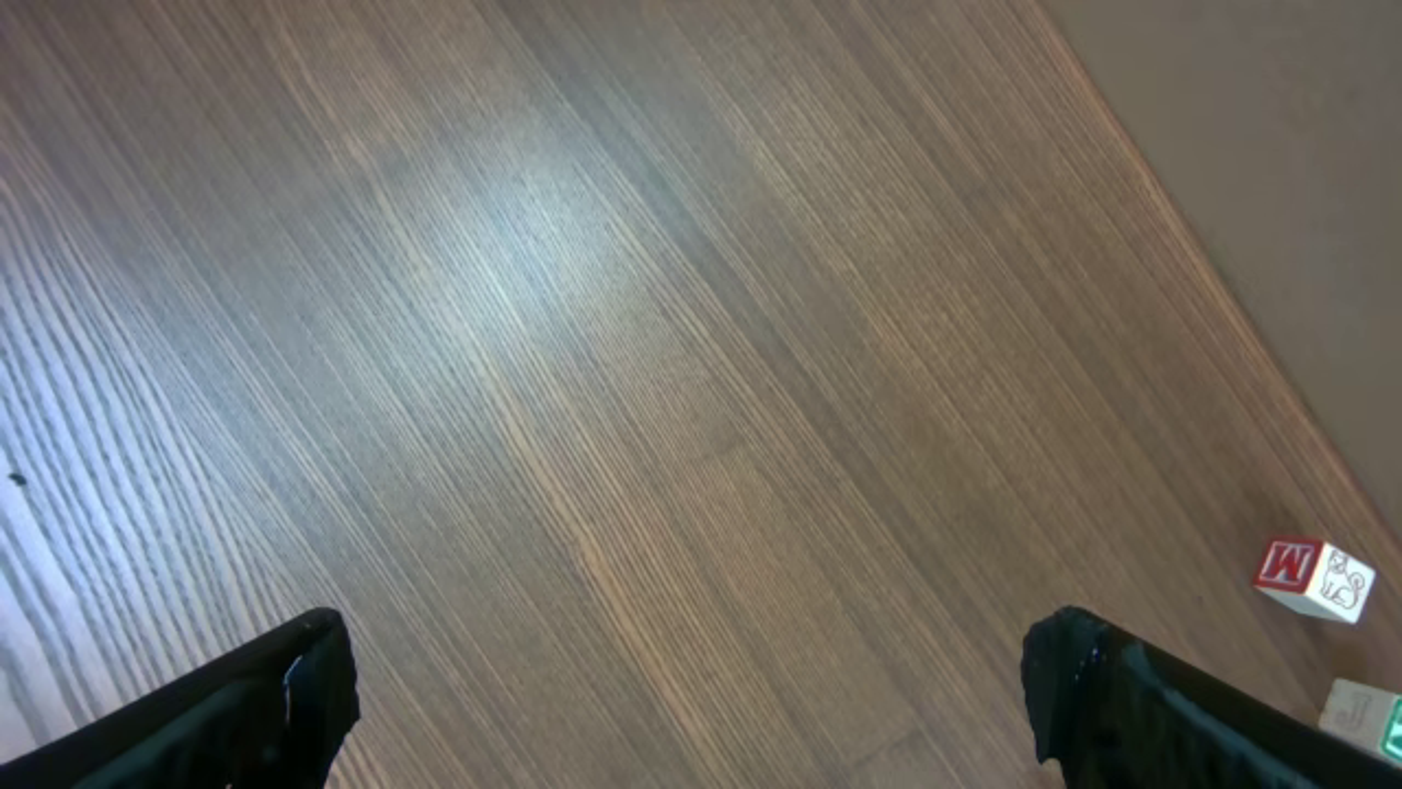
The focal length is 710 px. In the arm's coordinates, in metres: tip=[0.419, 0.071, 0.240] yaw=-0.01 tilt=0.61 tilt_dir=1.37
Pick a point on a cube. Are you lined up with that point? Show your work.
Cube: pixel (1311, 577)
Going straight down, the gripper lands at: (633, 541)
Gap right in the image ≈ 0.332 m
Gap up in the image ≈ -0.017 m
Image right, in the arm's axes = (cos(yaw), sin(yaw)) = (cos(-0.01), sin(-0.01)) = (1.000, -0.010)
Image up, in the arm's axes = (-sin(yaw), cos(yaw)) = (0.010, 1.000)
Move = gap right * image right + gap up * image up = 0.332 * (1.000, -0.010) + (-0.017) * (0.010, 1.000) = (0.332, -0.020) m
New position = tip + move = (0.419, 0.071) + (0.332, -0.020) = (0.751, 0.051) m
Length of the move = sqrt(0.332^2 + (-0.020)^2) = 0.333 m
Lined up (within 0.02 m)? 0.333 >= 0.02, so no
